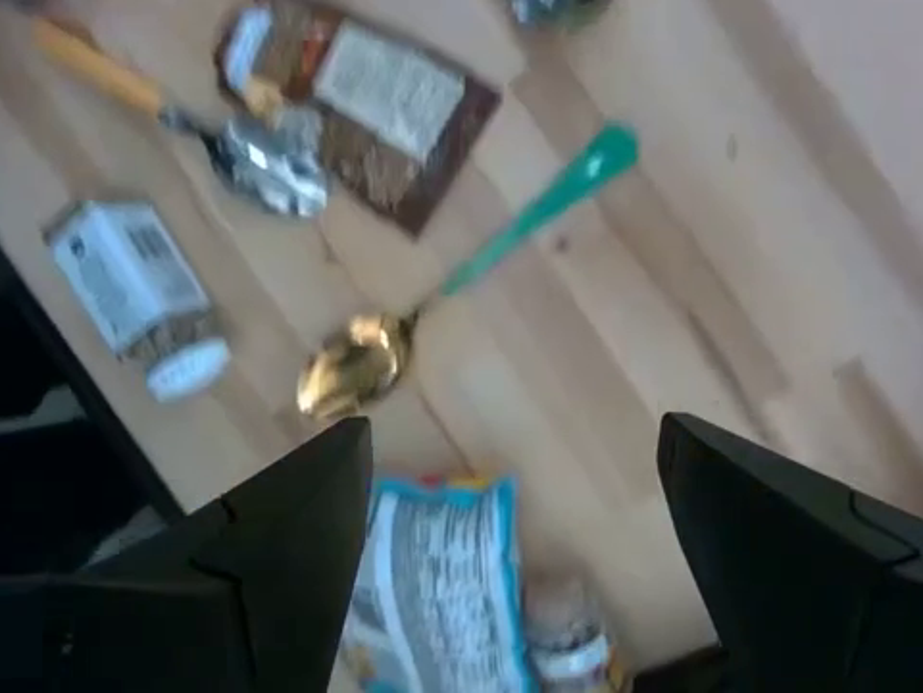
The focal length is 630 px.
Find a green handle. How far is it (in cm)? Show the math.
Pixel: (493, 260)
Edges: (476, 281), (633, 131)
Size in pixels = sqrt((633 - 476)^2 + (281 - 131)^2) = 217 px
True size: about 9.6 cm
Depth = focal length * true size / size in pixels = 630 * 9.6 / 217 = 27.9 cm
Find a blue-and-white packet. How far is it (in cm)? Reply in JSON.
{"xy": [433, 576], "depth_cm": 28.7}
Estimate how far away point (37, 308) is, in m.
0.382
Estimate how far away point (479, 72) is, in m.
0.279
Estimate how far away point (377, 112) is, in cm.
29.0
